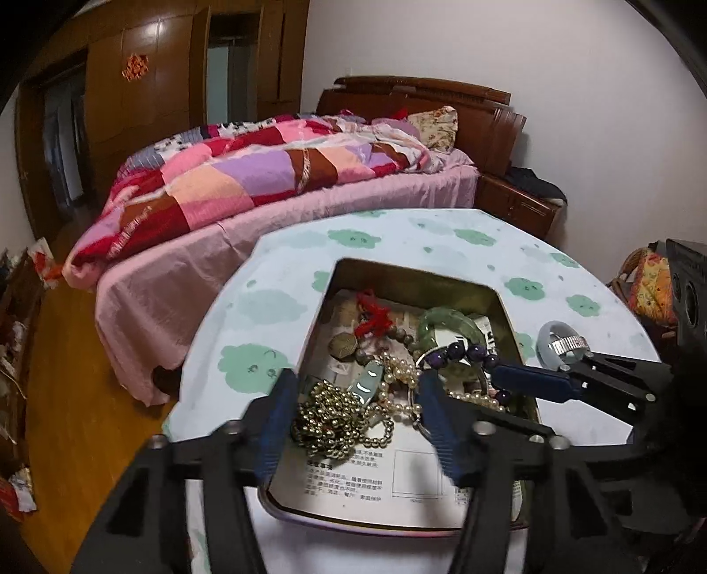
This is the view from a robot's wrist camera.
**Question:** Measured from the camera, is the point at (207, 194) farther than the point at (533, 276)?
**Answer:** Yes

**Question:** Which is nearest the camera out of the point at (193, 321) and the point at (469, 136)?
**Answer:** The point at (193, 321)

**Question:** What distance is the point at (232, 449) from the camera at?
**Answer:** 6.7 centimetres

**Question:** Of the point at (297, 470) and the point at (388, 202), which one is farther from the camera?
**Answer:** The point at (388, 202)

